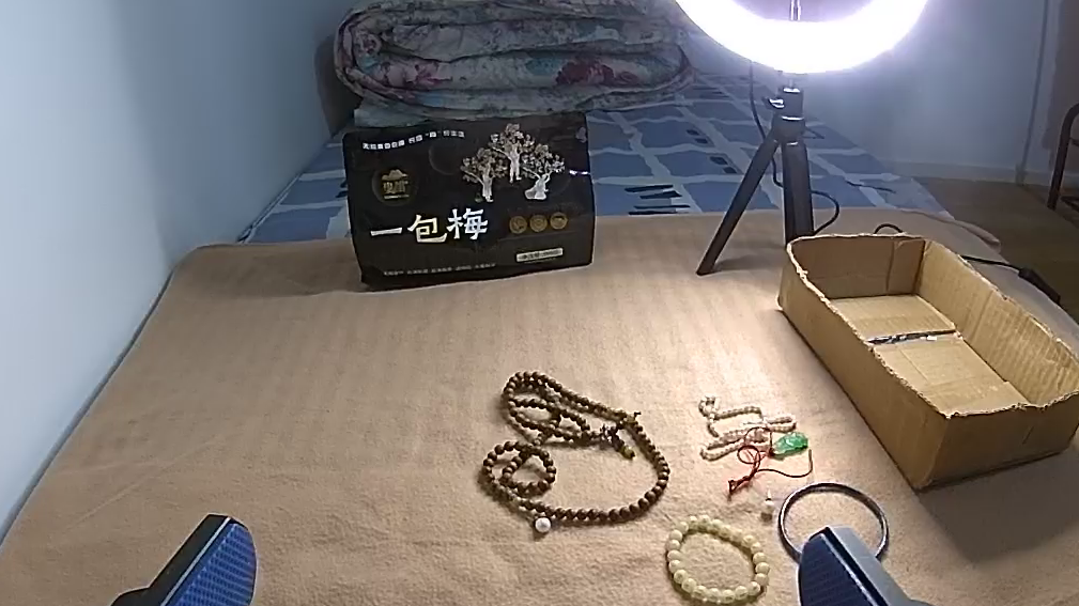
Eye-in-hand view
Input: Need depth of the black printed box seen at x=449, y=202 from the camera.
a) 605 mm
b) 139 mm
c) 290 mm
Output: a
Input: Give me the width of the black printed box seen at x=449, y=202, please.
a) 492 mm
b) 148 mm
c) 330 mm
d) 221 mm
Output: b
Input: Tell me which of the tripod and the cardboard box seen at x=948, y=366 sits nearer to the lens.
a) the tripod
b) the cardboard box
Output: b
Input: Okay, and how long is the black printed box seen at x=449, y=202?
a) 135 mm
b) 231 mm
c) 395 mm
Output: b
